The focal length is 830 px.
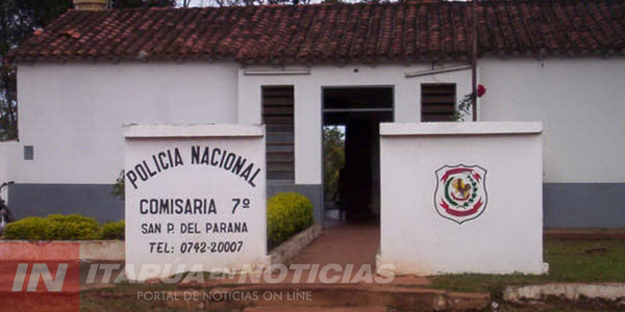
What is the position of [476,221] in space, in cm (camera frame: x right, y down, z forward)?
(205, 81, 1032)

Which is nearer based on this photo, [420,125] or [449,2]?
[420,125]

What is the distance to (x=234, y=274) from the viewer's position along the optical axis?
10.5 m

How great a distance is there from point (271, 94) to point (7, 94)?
15.8 meters

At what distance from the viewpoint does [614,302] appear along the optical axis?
30.6 feet

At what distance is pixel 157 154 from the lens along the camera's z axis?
1065 cm

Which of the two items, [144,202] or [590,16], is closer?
[144,202]

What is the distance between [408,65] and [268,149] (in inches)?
134

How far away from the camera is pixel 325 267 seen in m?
11.4

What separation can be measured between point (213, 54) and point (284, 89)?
1654 millimetres

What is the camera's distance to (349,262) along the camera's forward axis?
39.5 feet

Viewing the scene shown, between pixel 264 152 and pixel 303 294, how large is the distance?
76.7 inches

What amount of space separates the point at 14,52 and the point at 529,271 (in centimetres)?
1207

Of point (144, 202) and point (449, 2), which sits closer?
point (144, 202)

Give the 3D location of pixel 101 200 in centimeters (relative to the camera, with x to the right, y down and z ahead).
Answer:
(-450, 94, 1764)

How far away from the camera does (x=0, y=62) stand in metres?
27.9

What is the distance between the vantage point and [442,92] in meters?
16.9

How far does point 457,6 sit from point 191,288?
458 inches

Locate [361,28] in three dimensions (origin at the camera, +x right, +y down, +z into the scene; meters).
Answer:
(1.09, -2.80, 18.19)

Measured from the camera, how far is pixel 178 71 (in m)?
17.5

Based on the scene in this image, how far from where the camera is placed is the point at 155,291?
985cm

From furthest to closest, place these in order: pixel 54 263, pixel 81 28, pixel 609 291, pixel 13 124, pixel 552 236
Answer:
pixel 13 124 → pixel 81 28 → pixel 552 236 → pixel 54 263 → pixel 609 291

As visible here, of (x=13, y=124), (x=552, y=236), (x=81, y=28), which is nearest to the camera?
(x=552, y=236)
